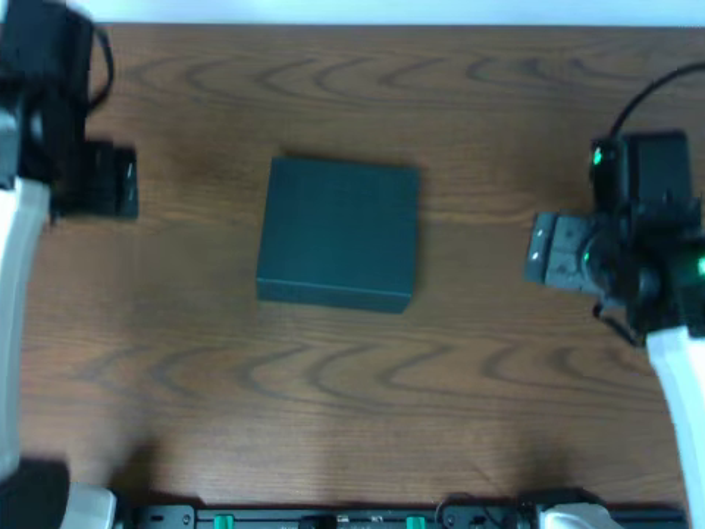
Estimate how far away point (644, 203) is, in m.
0.470
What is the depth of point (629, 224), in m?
0.476
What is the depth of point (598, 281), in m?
0.529
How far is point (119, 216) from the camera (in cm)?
59.2
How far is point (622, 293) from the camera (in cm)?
45.2
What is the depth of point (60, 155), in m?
0.427
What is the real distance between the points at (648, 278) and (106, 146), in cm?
42.9
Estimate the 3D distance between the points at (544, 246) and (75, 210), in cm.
42.2
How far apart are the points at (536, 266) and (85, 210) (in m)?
0.413
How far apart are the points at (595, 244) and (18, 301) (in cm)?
44.4
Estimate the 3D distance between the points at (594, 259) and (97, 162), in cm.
41.7
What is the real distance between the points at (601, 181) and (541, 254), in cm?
13.3
